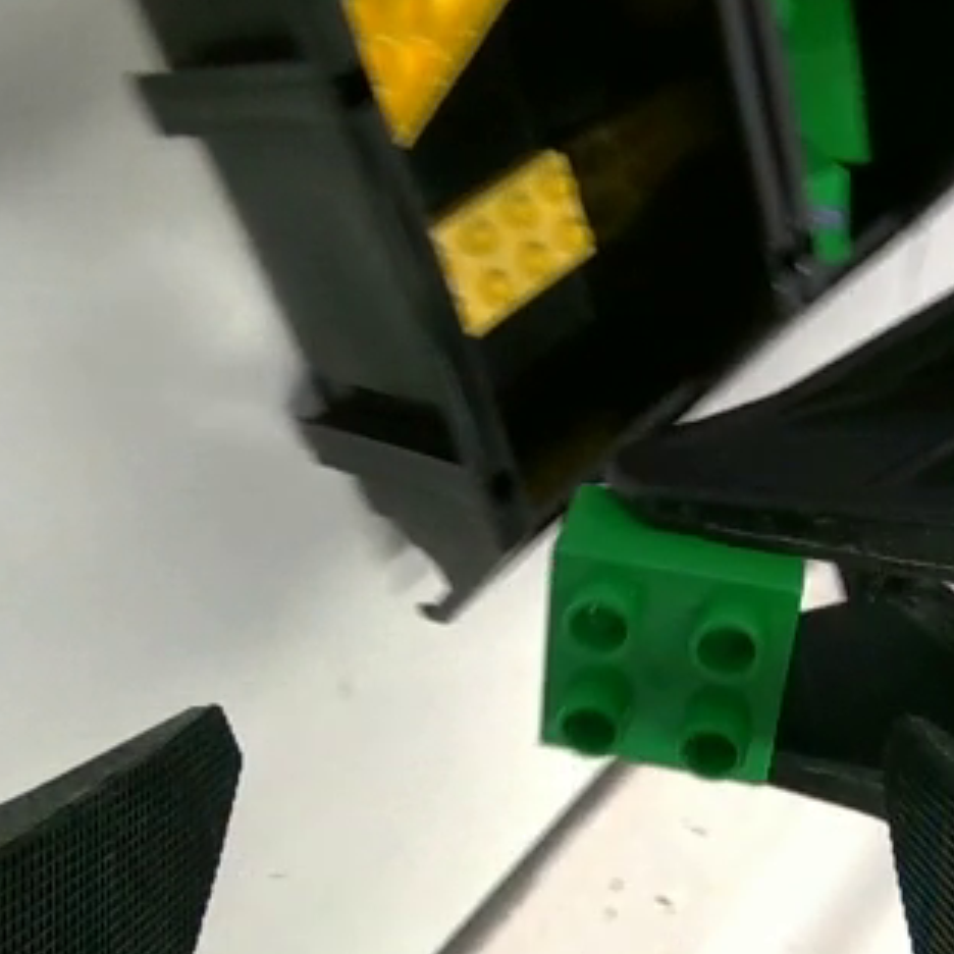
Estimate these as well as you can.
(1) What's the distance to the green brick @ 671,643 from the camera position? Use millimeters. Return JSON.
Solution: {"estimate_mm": 150}
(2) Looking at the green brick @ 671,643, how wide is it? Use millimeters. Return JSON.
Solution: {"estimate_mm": 29}
